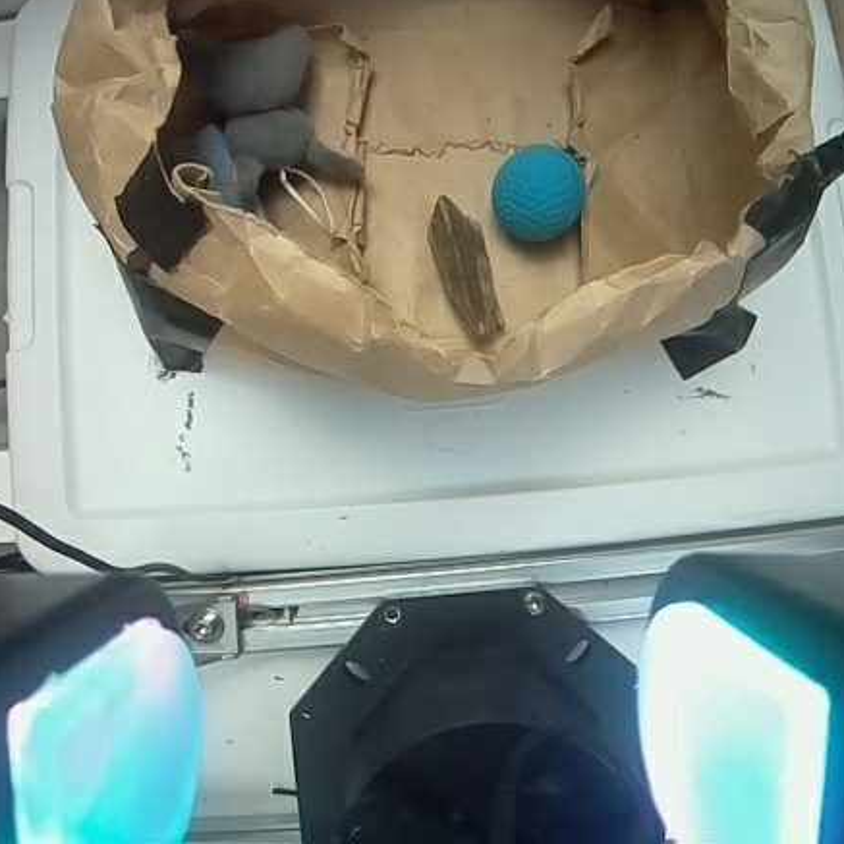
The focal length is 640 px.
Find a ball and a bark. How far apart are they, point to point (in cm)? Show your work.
Ball: pixel (543, 192), depth ≈ 26.2 cm
Bark: pixel (466, 265), depth ≈ 28.0 cm
Difference in the image plane ≈ 4.1 cm
Depth difference = 28.0 - 26.2 = 1.8 cm
Distance = sqrt(difference in the image plane^2 + depth difference^2) = sqrt(4.1^2 + 1.8^2) = 4.5 cm
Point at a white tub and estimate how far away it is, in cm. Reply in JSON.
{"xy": [481, 464], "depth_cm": 28.7}
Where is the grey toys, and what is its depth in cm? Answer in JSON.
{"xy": [259, 101], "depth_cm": 26.7}
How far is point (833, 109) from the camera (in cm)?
29.6
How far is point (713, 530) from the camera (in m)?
0.281
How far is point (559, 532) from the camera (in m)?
0.283
